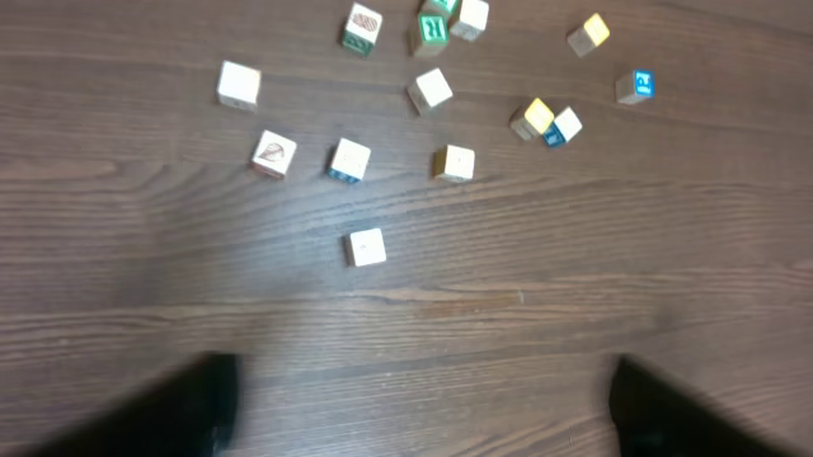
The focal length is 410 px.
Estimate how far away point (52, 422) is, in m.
0.319
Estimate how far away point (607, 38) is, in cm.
54.3
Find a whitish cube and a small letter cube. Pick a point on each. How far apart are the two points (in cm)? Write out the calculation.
Whitish cube: pixel (351, 158), depth: about 38.2 cm
Small letter cube: pixel (275, 151), depth: about 36.0 cm
Difference across the image: about 6.4 cm
Depth difference = 38.2 - 36.0 = 2.2 cm
Distance = sqrt(difference across the image^2 + depth difference^2) = sqrt(6.4^2 + 2.2^2) = 6.8 cm
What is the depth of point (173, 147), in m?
0.360
